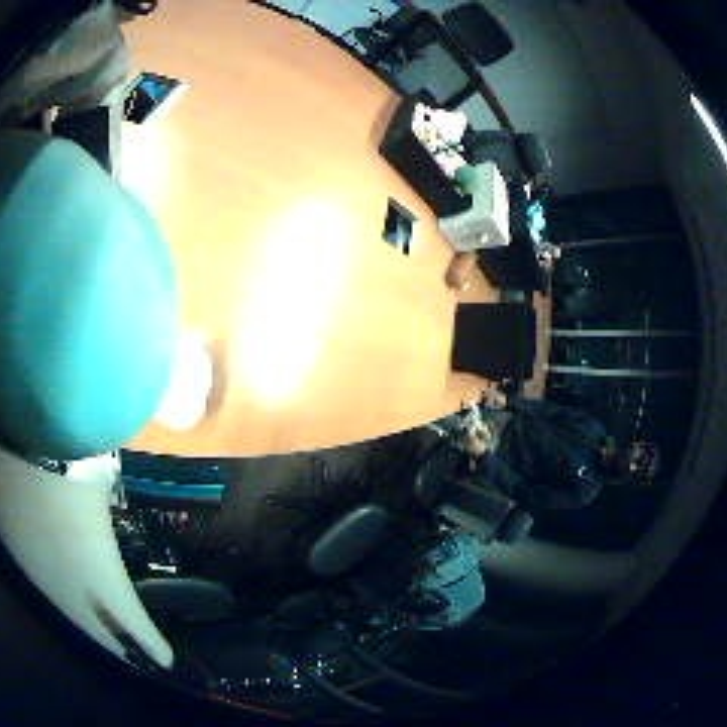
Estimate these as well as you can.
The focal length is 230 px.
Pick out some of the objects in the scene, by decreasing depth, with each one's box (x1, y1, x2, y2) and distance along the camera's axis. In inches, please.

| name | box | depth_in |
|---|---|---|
| small black tablet | [382, 200, 415, 254] | 26.2 |
| white tissue box | [439, 164, 512, 251] | 25.9 |
| white round object | [154, 333, 212, 430] | 10.7 |

